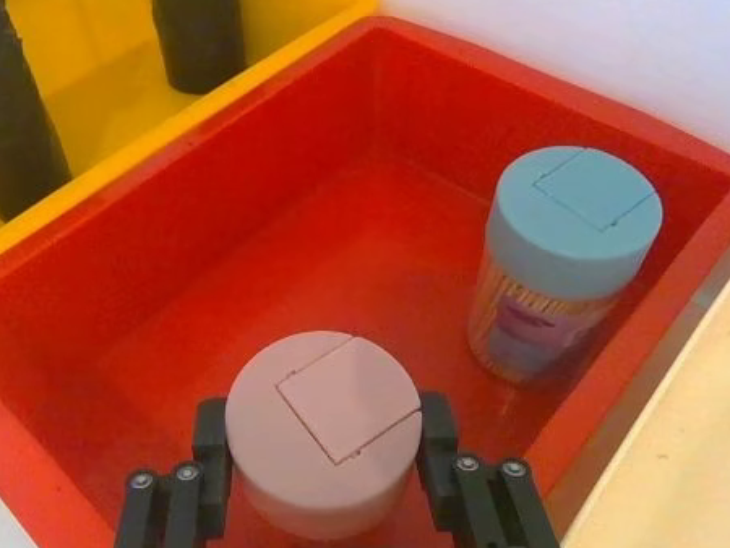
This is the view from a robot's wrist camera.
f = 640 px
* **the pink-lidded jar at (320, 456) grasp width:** 4.8 cm
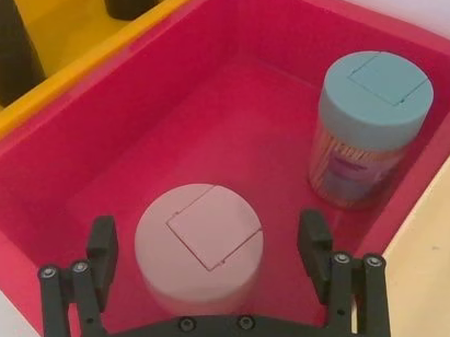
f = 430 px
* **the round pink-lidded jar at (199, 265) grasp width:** 4.9 cm
